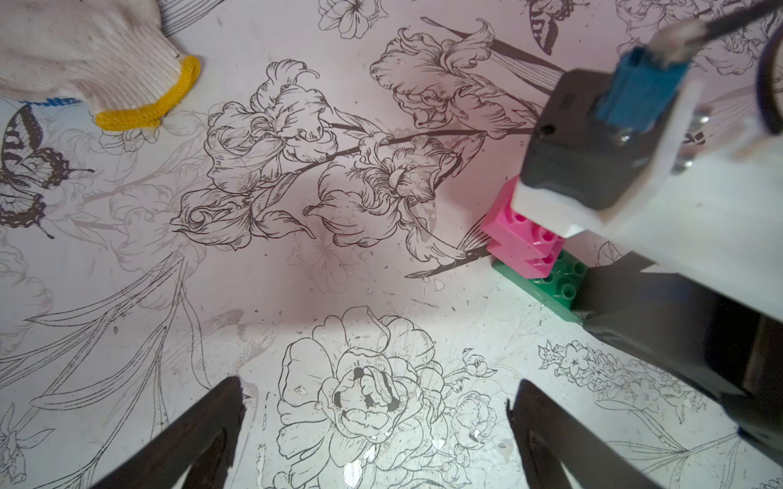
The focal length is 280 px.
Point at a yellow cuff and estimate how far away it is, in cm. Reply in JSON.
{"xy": [123, 119], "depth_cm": 16.8}
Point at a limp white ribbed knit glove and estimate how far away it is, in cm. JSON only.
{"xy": [91, 51], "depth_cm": 18.3}
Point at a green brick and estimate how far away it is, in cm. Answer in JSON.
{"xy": [556, 289], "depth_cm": 17.4}
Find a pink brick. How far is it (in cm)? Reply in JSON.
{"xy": [512, 230], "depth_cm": 13.8}
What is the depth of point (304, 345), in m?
0.17
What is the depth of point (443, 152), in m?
0.21
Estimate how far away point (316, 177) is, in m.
0.19
